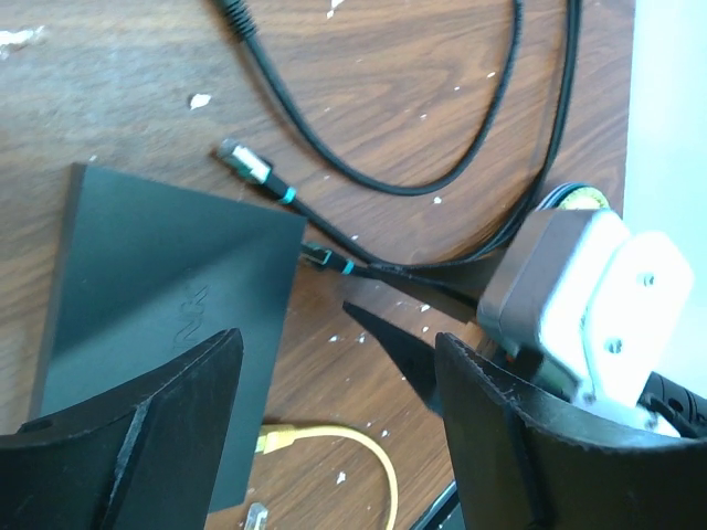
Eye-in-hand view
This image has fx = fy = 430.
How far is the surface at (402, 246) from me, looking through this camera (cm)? 30.8 cm
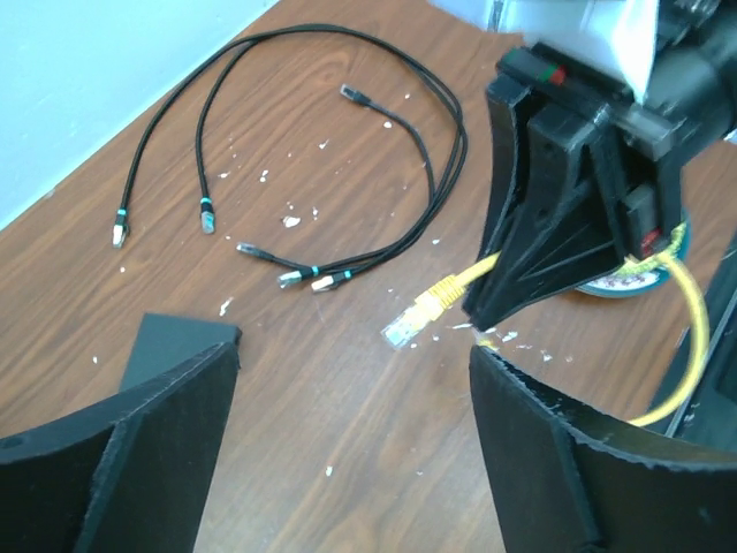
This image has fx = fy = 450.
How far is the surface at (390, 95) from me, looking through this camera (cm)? 61.1 cm
